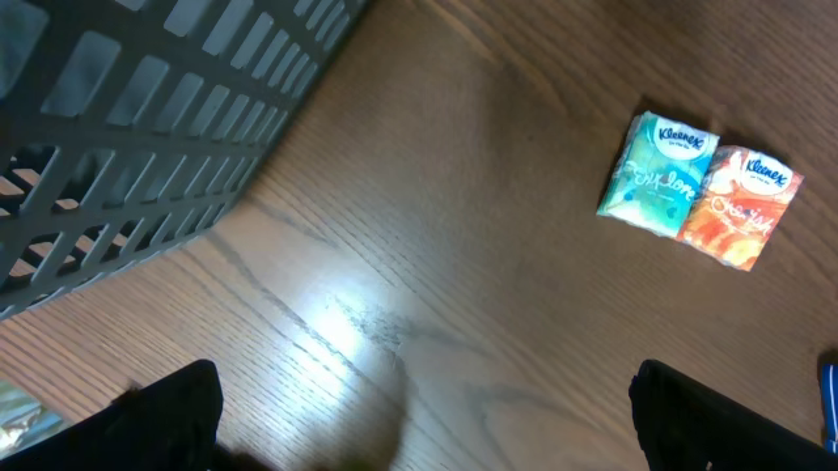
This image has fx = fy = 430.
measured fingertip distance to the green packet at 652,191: 0.253m.
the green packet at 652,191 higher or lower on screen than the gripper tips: Higher.
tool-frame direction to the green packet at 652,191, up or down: Down.
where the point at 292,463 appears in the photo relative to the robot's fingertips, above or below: Below.
